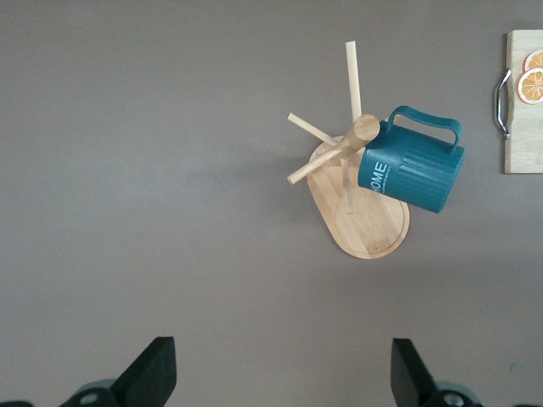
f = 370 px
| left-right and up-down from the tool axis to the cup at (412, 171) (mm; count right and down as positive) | +116, -94 |
